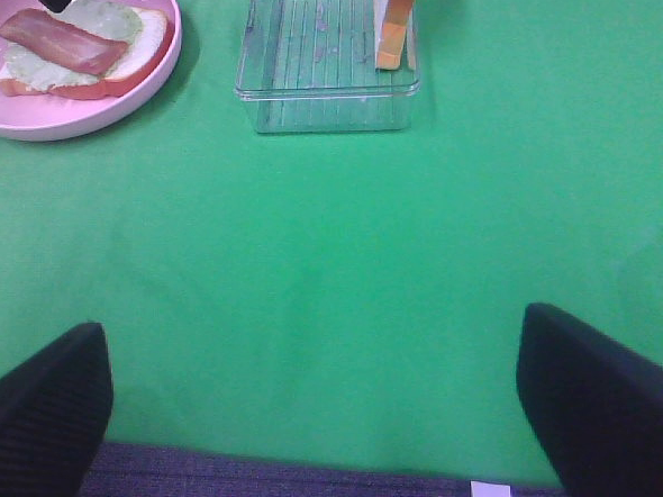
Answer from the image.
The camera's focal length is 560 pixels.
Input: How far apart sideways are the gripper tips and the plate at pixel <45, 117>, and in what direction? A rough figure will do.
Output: left: 8 in
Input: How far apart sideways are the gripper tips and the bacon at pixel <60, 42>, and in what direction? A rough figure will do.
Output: left: 7 in
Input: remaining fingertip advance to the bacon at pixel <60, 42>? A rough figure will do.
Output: roughly 15 in
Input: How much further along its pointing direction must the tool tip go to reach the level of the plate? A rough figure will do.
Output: roughly 14 in
